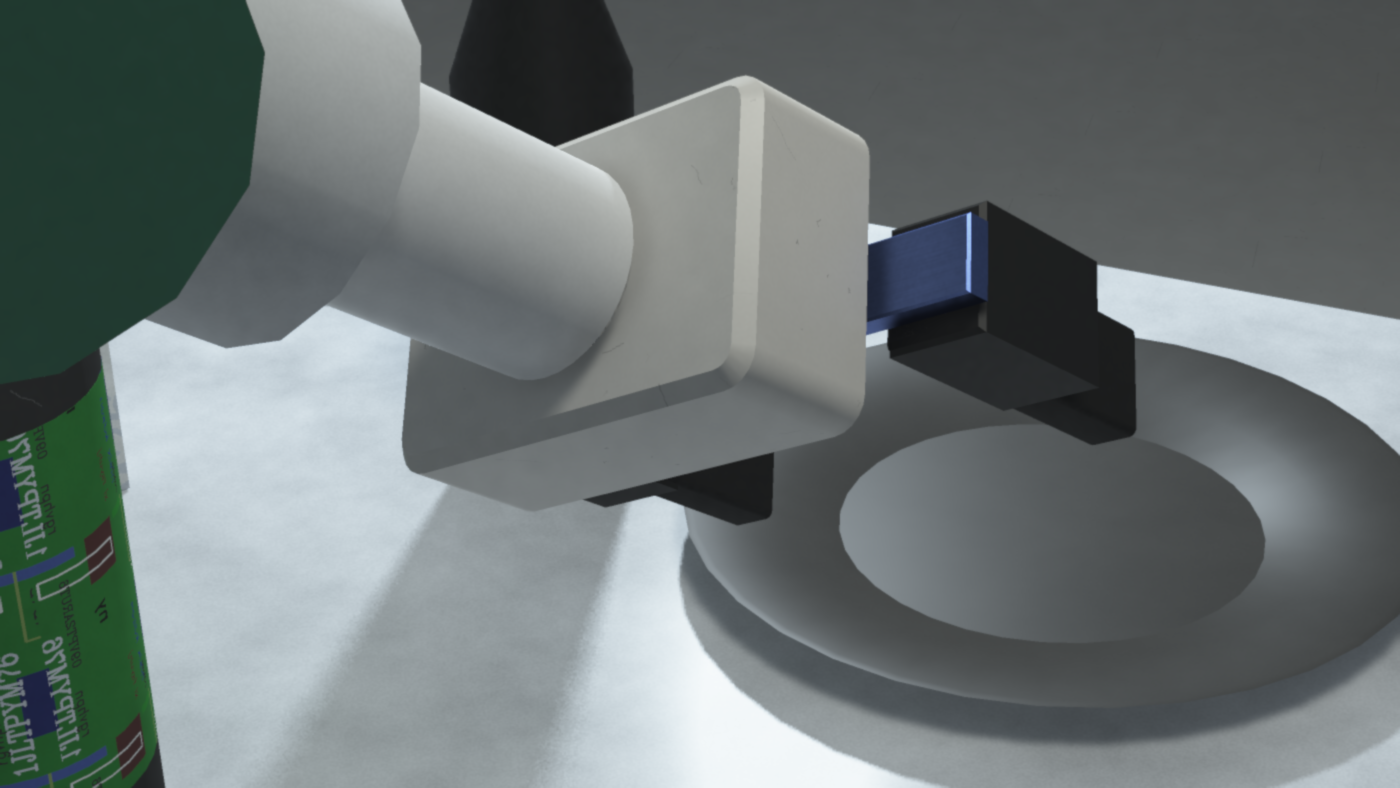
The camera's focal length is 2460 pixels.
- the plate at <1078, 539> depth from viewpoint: 0.79 metres
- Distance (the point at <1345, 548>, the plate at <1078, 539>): 0.08 metres
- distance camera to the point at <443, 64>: 3.28 metres
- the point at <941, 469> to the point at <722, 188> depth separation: 0.41 metres
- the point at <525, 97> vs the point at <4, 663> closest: the point at <4, 663>
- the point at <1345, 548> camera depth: 0.77 metres
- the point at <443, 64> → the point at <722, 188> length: 2.91 metres
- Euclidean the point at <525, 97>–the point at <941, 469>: 0.19 metres
